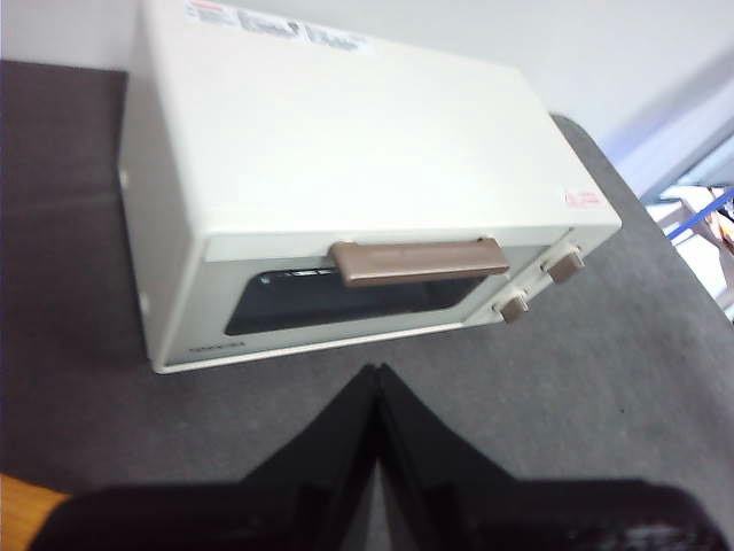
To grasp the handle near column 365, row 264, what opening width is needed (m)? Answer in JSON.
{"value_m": 0.026}

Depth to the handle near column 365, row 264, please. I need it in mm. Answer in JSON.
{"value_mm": 312}

